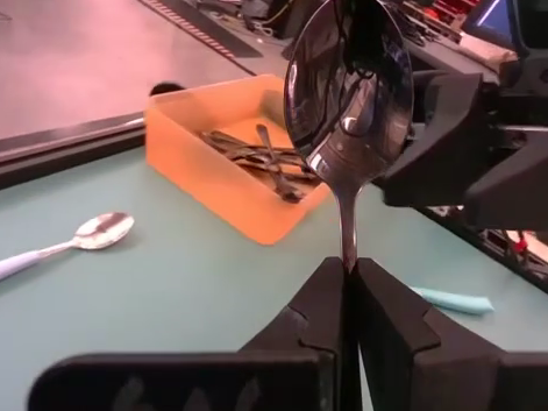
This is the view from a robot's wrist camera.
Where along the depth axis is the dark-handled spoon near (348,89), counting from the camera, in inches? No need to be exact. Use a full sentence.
The camera is separated from the dark-handled spoon near (348,89) by 4 inches.
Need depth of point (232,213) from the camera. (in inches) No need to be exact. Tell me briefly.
The range from the camera to point (232,213) is 15 inches.
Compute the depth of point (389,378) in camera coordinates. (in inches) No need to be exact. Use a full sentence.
The distance from the camera to point (389,378) comes out to 3 inches.
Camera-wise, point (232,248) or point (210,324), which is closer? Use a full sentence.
Of point (232,248) and point (210,324), nearest the camera position is point (210,324).
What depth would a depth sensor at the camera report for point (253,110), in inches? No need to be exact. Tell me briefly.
The camera sees point (253,110) at a depth of 22 inches.
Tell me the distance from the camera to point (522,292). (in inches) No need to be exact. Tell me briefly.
In camera coordinates, point (522,292) has a depth of 18 inches.
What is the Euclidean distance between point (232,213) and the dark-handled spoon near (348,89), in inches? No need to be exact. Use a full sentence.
Measured point to point, point (232,213) and the dark-handled spoon near (348,89) are 11 inches apart.
